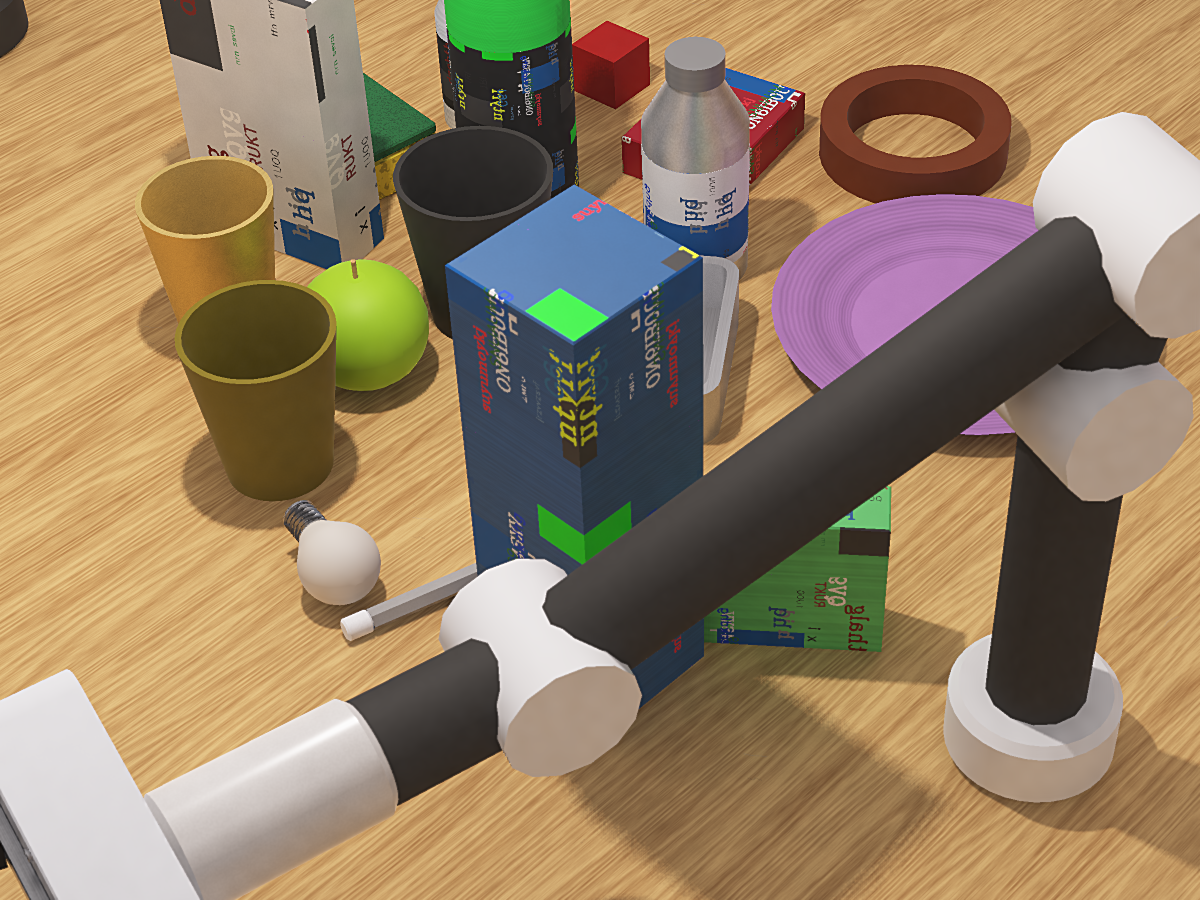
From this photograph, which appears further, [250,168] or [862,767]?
[250,168]

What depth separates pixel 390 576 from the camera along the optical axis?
3.317ft

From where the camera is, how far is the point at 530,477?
33.63 inches

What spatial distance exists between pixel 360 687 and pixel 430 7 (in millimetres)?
554

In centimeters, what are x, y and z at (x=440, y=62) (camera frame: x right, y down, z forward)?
(-9.0, -22.0, 124.6)

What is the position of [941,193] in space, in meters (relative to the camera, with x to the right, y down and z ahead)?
(0.185, -0.139, 1.193)

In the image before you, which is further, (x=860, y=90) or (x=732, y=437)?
(x=860, y=90)

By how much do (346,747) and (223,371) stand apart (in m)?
0.343

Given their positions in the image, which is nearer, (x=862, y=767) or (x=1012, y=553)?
(x=1012, y=553)

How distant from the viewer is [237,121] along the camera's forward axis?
114.1 cm

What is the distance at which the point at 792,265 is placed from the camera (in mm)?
1144

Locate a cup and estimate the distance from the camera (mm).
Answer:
[207, 210], 1123 mm

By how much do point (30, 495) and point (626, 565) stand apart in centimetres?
40.2

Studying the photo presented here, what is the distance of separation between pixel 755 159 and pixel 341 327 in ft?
0.911

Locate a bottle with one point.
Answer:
(697, 155)

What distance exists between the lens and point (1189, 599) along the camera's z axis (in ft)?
3.227

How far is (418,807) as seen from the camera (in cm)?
91.3

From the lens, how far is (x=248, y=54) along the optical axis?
1103 mm

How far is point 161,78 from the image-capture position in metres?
1.319
